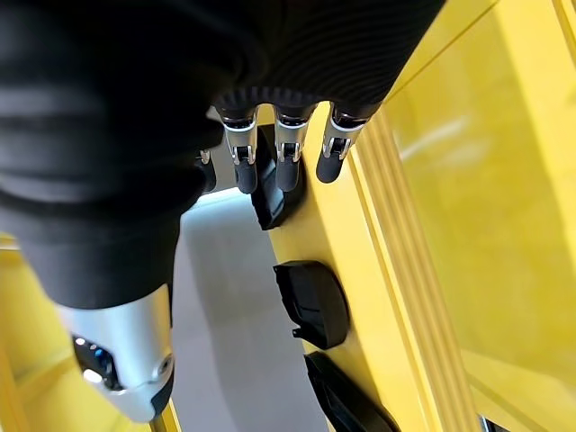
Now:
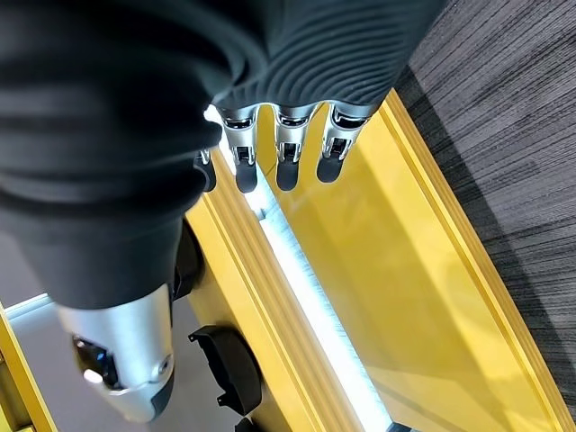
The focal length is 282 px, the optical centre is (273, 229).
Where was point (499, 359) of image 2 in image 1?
out of view
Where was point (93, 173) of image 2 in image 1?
on the gripper
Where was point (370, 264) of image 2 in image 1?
[486, 232]
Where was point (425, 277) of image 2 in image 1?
[564, 258]
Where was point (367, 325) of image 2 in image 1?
[458, 300]
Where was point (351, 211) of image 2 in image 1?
[480, 165]
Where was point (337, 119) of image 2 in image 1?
on the gripper
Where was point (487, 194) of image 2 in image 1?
out of view
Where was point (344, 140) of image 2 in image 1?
on the gripper
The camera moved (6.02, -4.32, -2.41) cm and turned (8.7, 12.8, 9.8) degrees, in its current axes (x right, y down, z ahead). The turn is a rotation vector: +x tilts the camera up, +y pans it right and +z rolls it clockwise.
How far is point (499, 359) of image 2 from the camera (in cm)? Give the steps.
In image 1: out of view, so can't triangulate
Depth by eye ≈ 47.5 cm
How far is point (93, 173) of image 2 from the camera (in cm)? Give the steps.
In image 1: it moves with the camera, so can't triangulate
Depth by eye ≈ 4.7 cm
